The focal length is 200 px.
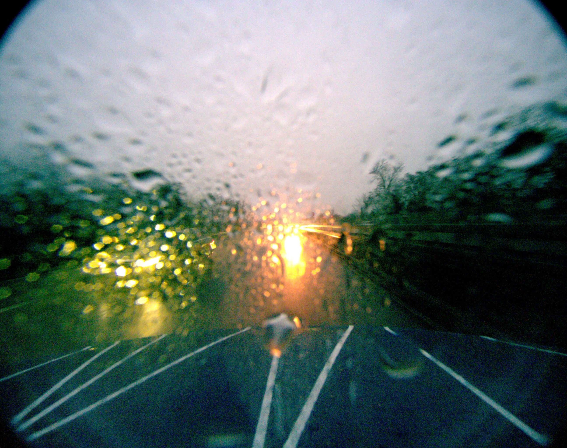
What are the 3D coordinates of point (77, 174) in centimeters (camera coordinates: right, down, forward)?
(-1468, -365, 1414)

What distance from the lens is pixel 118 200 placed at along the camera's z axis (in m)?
17.0

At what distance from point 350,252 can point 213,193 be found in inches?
1215

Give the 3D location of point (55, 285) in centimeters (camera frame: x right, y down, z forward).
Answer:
(-730, 188, 635)

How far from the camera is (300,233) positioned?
30299 millimetres

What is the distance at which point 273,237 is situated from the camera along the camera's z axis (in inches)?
1031

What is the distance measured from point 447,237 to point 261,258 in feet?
24.6

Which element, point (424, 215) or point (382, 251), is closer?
point (382, 251)

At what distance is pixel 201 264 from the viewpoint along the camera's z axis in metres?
8.49

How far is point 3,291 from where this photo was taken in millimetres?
5808

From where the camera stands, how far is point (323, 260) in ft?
29.8

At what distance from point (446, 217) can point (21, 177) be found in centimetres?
3704

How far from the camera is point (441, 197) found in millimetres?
33788

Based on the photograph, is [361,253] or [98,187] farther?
[98,187]

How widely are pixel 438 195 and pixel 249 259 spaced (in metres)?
30.5

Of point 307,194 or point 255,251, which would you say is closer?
point 255,251

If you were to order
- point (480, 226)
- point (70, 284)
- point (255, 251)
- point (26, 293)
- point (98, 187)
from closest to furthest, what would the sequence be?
point (26, 293) → point (70, 284) → point (255, 251) → point (98, 187) → point (480, 226)

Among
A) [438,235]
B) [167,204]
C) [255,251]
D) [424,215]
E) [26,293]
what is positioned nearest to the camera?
[438,235]

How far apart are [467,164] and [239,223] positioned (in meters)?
44.8

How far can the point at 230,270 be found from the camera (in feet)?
25.2

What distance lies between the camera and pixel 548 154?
19320 mm

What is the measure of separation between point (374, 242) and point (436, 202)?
27.1 metres

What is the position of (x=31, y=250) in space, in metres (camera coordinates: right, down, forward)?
(-12.70, 1.19, 9.98)
